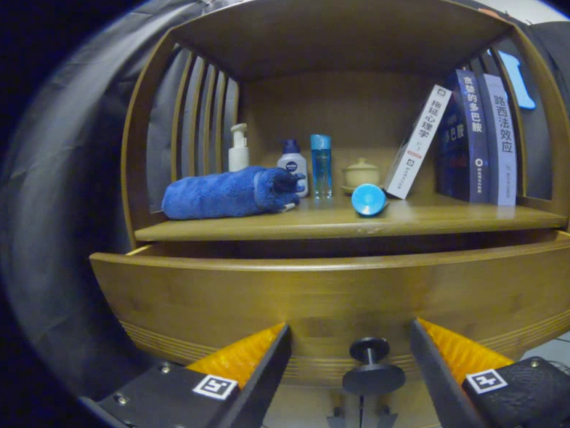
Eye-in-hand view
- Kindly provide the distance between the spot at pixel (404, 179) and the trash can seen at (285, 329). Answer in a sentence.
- I can't find the trash can in this picture.
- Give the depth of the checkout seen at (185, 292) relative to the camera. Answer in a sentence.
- I can't find the checkout in this picture.
